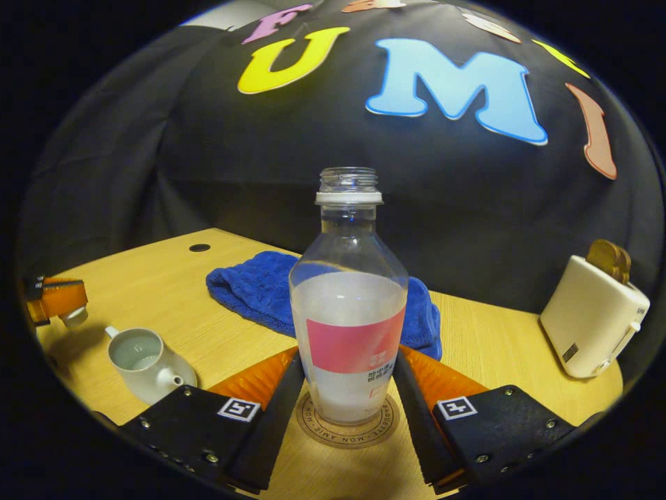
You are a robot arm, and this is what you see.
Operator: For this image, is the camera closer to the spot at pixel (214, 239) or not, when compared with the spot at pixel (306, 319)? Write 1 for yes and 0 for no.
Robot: 0
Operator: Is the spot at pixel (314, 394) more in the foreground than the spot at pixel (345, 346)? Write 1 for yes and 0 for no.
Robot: 0
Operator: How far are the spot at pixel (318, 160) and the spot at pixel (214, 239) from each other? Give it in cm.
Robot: about 41.7 centimeters
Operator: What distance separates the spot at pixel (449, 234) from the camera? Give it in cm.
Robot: about 38.8 centimeters
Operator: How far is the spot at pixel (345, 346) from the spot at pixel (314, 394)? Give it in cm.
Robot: about 6.8 centimeters
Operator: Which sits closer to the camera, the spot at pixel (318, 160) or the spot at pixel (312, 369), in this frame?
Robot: the spot at pixel (312, 369)
